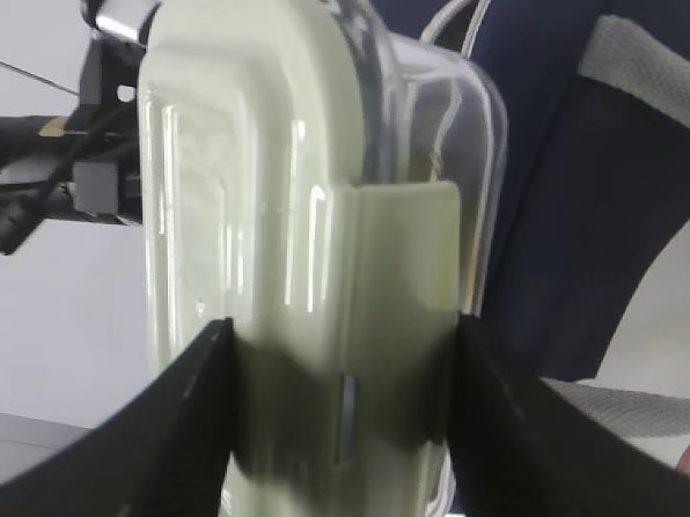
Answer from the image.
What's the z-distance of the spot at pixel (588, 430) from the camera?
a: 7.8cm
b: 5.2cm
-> a
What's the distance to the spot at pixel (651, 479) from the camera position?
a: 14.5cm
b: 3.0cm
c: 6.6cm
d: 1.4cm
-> c
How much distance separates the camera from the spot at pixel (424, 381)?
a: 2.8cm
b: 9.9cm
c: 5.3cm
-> b
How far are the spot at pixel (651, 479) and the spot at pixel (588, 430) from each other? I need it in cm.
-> 1.2cm
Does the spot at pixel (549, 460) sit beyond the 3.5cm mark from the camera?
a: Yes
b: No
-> a
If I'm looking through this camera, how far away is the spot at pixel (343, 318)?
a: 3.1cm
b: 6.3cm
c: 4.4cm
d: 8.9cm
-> d
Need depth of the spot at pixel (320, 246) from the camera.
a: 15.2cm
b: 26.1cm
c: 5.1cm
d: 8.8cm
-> d
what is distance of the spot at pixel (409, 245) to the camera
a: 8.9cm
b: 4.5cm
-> a
